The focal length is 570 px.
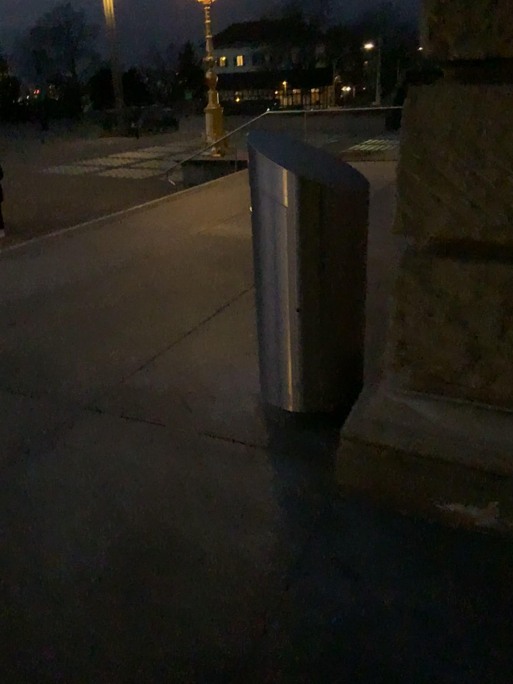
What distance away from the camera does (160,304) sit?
4.11 metres

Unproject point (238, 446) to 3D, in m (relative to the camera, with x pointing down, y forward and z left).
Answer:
(0.49, 2.49, 0.08)

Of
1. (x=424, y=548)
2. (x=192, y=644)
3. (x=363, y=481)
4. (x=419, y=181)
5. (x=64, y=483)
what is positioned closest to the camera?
(x=192, y=644)

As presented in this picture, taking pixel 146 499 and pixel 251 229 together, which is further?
pixel 251 229

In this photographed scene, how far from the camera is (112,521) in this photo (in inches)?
82.4

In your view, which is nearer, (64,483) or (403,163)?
(403,163)

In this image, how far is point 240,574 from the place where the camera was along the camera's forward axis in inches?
72.5

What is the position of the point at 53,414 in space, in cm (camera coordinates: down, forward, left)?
(39, 281, 100)

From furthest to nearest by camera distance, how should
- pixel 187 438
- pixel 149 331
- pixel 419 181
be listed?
pixel 149 331, pixel 187 438, pixel 419 181

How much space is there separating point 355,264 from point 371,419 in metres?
0.67

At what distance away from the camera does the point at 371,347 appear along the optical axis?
2400mm

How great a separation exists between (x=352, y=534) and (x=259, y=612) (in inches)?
17.7

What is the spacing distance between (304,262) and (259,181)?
0.37m

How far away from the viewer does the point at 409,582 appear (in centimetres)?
179

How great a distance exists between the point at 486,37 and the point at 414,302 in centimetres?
80

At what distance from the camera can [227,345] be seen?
346cm

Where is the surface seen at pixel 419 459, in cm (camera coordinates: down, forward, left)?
(44, 202, -58)

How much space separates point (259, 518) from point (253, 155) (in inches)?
55.8

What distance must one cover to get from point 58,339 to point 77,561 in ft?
6.47

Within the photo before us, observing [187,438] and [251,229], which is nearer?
[251,229]

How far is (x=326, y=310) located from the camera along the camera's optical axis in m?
2.41

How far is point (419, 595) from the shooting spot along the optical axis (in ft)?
5.71

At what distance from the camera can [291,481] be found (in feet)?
7.42
